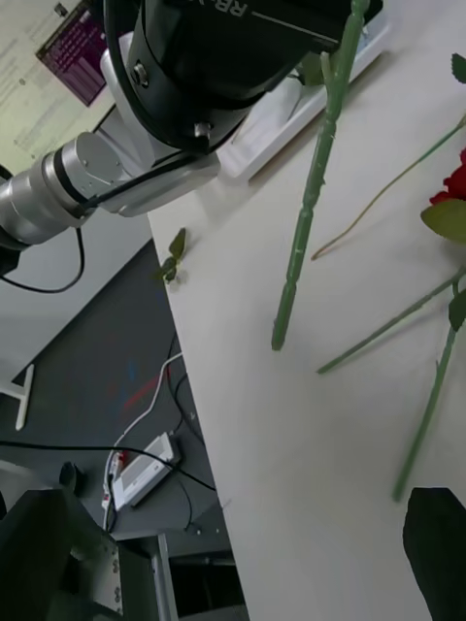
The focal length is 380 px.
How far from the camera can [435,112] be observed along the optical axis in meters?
0.473

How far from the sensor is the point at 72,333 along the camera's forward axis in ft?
9.623

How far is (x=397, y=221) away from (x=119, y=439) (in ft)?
5.850

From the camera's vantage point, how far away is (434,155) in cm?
44.1

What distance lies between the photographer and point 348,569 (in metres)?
0.294

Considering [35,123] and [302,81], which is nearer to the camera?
[302,81]

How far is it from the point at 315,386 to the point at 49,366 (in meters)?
2.965

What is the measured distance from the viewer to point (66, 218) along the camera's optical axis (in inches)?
14.83

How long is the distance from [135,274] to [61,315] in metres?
0.749

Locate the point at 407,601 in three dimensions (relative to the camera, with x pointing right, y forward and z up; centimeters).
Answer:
(12.4, 26.1, -20.0)

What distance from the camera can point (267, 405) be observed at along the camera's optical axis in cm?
42.3

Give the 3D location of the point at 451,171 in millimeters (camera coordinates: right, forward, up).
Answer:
(245, 413, 154)

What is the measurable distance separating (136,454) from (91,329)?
4.214 ft

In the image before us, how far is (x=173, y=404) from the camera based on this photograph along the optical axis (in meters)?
1.740

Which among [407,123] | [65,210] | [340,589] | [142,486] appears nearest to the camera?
[340,589]

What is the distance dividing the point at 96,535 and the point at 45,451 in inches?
85.96

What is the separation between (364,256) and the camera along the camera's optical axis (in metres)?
0.435

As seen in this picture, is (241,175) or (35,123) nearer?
(241,175)

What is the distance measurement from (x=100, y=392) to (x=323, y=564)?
211.4cm

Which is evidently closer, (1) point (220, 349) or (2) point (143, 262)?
(1) point (220, 349)

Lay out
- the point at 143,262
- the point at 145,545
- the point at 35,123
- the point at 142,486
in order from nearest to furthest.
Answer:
the point at 145,545 → the point at 142,486 → the point at 35,123 → the point at 143,262

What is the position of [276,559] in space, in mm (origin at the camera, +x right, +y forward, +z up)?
(42, 333, -218)

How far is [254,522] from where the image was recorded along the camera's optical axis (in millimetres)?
364
